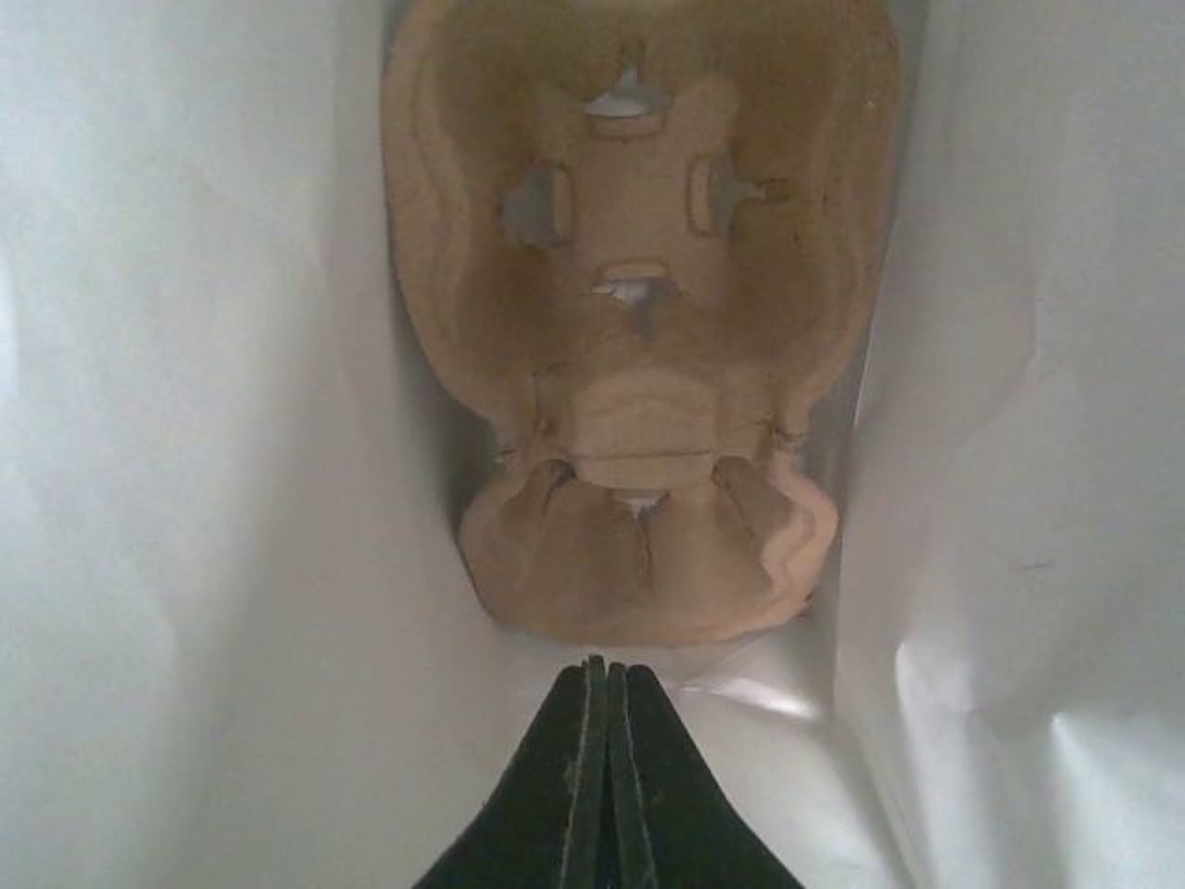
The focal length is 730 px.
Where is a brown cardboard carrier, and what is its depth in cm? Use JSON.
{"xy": [713, 184], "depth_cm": 14.3}
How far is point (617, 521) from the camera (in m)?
0.19
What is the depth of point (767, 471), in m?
0.16
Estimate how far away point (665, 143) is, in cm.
13.8
